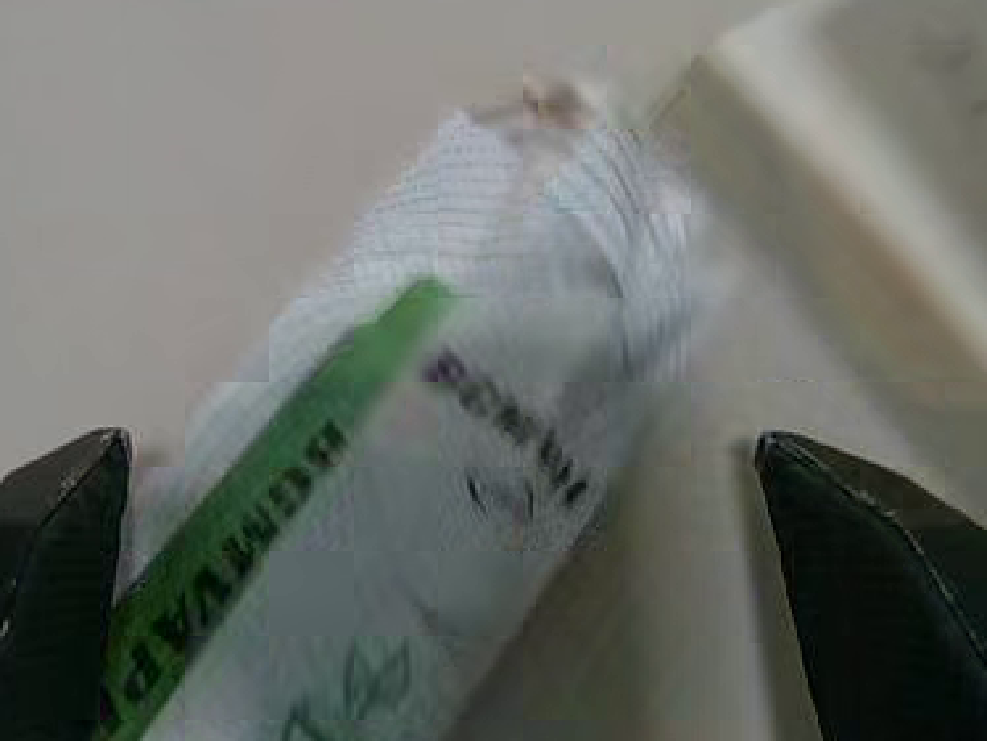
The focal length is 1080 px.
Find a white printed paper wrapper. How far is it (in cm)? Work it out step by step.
Pixel: (362, 523)
Edge pixels: (188, 441), (500, 647)
Size in the image = √((500 − 188)² + (647 − 441)²) = 374 px
Real size ≈ 3.6 cm
Depth = focal length × real size / size in the image = 1080 × 3.6 / 374 = 10.4 cm
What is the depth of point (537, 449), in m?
0.096
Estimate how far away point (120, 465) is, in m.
0.101
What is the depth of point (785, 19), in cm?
14.2
